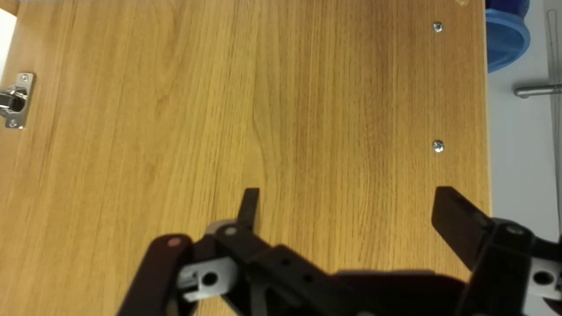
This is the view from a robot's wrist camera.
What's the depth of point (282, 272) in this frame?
about 3.4 inches
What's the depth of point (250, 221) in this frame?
about 5.0 inches
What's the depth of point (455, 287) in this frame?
about 3.6 inches
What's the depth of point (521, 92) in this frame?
about 59.0 inches
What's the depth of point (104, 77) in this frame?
about 14.3 inches
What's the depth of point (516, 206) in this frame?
about 56.7 inches
